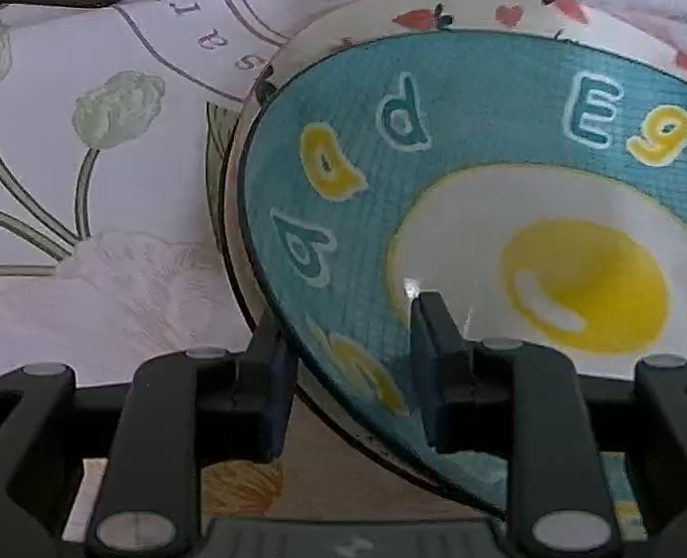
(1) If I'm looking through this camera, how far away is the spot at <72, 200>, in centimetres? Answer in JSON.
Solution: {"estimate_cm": 24.2}
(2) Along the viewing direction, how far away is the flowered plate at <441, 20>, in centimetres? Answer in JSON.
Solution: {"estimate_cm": 23.5}
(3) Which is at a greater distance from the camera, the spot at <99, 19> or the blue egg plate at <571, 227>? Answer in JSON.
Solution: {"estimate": "spot at <99, 19>"}
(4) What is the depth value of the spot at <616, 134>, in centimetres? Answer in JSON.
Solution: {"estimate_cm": 23.2}
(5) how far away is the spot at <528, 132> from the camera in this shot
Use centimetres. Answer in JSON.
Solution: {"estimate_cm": 22.4}
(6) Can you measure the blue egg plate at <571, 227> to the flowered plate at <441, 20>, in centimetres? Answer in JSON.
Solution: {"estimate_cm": 8.3}
